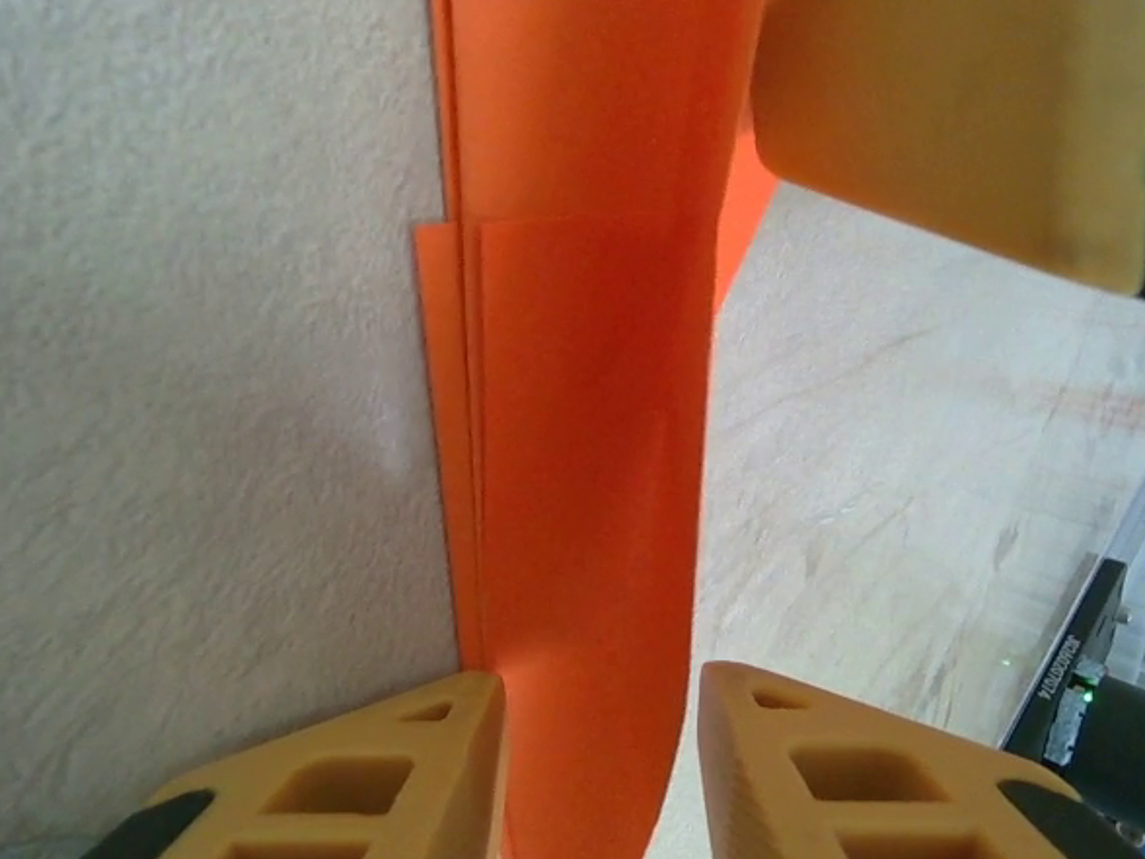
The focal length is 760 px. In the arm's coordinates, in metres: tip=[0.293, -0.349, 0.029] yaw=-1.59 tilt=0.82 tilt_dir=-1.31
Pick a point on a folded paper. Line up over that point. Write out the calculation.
Folded paper: at (577, 447)
Going straight down, the gripper lands at: (560, 677)
Gap right in the picture ≈ 0.002 m
Gap up in the picture ≈ 0.030 m
Picture right, in the arm's axes = (cos(yaw), sin(yaw)) = (cos(-1.59), sin(-1.59)) = (-0.019, -1.000)
Picture up, in the arm's axes = (-sin(yaw), cos(yaw)) = (1.000, -0.019)
Move = gap right * picture right + gap up * picture up = 0.002 * (-0.019, -1.000) + 0.030 * (1.000, -0.019) = (0.030, -0.003) m
Goal = tip + move = (0.293, -0.349) + (0.030, -0.003) = (0.323, -0.352) m
Distance to move = sqrt(0.030^2 + (-0.003)^2) = 0.030 m
Lined up already (within 0.02 m)? 0.030 >= 0.02, so no
